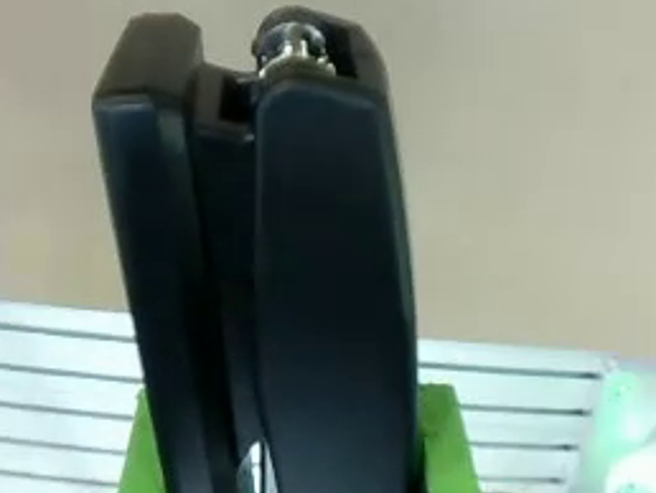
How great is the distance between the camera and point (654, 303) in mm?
381

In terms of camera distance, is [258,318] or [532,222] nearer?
[258,318]

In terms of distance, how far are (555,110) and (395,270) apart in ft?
0.832

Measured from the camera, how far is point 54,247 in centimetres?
34.8

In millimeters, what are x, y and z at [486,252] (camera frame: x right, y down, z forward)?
(64, 3, 363)

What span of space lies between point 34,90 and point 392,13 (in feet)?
0.434

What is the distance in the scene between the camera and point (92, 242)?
34.7 centimetres

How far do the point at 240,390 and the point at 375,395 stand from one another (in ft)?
0.054

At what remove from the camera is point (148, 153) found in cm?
9.6

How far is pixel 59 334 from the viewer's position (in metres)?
0.530

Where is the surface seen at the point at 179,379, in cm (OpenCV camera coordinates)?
(-1.7, 1.6, 10.7)

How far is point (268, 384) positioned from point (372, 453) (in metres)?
0.017

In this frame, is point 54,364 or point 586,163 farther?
point 54,364

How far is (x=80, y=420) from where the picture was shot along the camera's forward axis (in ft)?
1.834

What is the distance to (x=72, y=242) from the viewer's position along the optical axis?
13.65 inches

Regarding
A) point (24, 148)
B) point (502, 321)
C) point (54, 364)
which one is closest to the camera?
point (24, 148)

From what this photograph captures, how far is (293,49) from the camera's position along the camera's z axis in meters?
0.105

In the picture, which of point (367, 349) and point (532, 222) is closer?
point (367, 349)

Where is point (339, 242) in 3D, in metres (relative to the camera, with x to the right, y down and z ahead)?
(0.001, 0.000, 0.101)

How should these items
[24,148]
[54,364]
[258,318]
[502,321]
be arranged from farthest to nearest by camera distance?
[54,364]
[502,321]
[24,148]
[258,318]

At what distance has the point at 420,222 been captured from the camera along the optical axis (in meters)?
0.354

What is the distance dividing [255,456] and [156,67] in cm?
5.1
